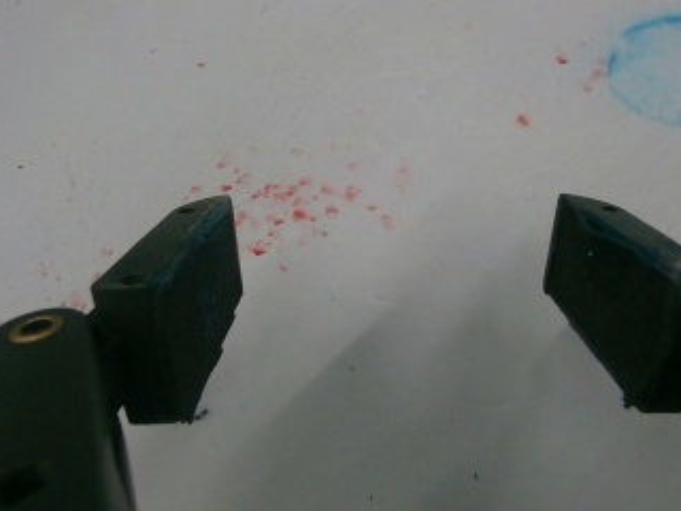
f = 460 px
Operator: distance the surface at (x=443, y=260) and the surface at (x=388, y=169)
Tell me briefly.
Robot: Roughly 0.038 m.
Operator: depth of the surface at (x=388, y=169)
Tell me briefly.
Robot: Roughly 0.148 m from the viewpoint.
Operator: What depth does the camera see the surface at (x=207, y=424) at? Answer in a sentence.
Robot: I'd estimate 0.123 m.
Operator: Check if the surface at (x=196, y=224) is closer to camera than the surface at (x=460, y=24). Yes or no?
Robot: Yes
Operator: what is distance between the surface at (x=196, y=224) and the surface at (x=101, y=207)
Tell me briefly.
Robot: Approximately 0.102 m.
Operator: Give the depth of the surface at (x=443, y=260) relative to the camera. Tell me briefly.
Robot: Around 0.128 m.
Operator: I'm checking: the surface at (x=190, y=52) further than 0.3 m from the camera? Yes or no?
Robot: No
